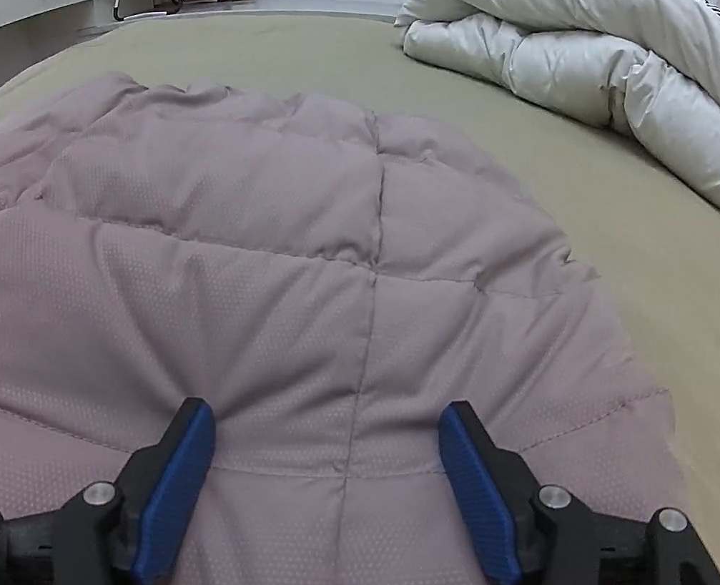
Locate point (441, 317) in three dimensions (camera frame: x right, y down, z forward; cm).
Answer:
(2.6, 0.8, 13.6)

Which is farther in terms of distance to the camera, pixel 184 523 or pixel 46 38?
pixel 46 38

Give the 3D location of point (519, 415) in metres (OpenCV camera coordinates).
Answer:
(0.048, 0.036, 0.122)

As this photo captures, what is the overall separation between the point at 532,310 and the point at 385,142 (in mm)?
109

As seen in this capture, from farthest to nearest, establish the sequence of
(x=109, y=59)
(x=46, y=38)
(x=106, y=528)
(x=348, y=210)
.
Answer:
(x=46, y=38) → (x=109, y=59) → (x=348, y=210) → (x=106, y=528)

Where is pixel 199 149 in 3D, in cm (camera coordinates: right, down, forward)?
(-6.4, -5.8, 16.2)

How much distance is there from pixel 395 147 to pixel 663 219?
300 mm

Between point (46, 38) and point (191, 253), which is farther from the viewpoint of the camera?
point (46, 38)

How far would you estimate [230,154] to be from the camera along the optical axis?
16.2 centimetres

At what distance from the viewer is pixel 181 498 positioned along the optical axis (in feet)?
0.260

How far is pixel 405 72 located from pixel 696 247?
19.56 inches

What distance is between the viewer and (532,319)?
14.4 centimetres

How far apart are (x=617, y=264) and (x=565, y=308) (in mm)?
161

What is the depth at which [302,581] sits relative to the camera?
80 mm

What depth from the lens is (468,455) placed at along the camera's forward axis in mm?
92

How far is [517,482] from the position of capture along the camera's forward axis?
0.080 m

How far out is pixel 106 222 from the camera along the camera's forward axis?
0.135m

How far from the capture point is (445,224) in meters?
0.164

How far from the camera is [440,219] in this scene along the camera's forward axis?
0.165m

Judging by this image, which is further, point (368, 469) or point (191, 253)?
point (191, 253)

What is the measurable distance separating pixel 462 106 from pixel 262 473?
518mm

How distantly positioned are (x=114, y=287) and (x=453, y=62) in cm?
71.0

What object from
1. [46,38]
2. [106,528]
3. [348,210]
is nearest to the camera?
[106,528]
